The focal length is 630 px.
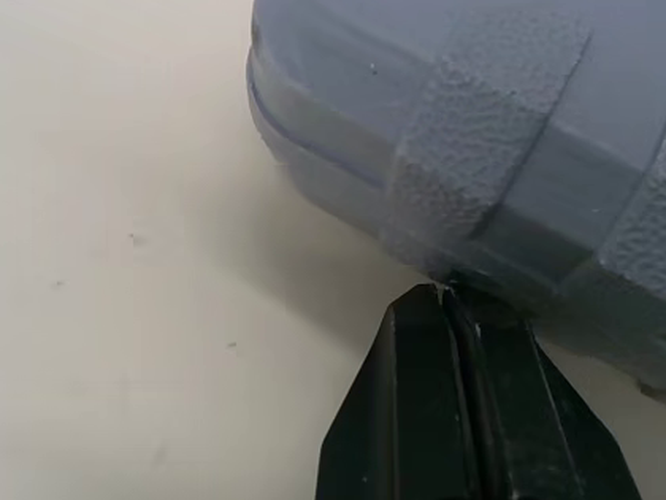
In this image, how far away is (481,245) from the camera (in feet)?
0.230

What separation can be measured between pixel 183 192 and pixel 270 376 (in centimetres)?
3.4

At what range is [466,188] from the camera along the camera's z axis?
2.46 inches

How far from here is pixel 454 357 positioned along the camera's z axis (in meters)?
0.065

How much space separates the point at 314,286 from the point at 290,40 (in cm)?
4.5

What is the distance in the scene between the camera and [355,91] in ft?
0.213

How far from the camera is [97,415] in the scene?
9.9 centimetres

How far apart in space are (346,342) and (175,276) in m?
0.030

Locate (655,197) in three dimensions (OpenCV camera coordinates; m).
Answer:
(0.031, -0.005, 0.058)

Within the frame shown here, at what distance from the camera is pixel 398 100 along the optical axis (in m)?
0.064

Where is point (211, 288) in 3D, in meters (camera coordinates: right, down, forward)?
(-0.020, 0.006, 0.104)

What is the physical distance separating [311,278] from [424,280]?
1.8 centimetres

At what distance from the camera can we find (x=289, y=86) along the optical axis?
0.068 metres

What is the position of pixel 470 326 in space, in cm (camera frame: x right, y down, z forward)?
(1.5, 0.8, 6.7)

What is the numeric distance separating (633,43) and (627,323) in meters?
0.030

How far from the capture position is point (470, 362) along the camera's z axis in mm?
64

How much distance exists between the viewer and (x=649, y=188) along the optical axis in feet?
0.190

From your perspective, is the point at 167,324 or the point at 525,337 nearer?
the point at 525,337

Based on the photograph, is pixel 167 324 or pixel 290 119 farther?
pixel 167 324

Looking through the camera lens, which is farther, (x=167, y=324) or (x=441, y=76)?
(x=167, y=324)
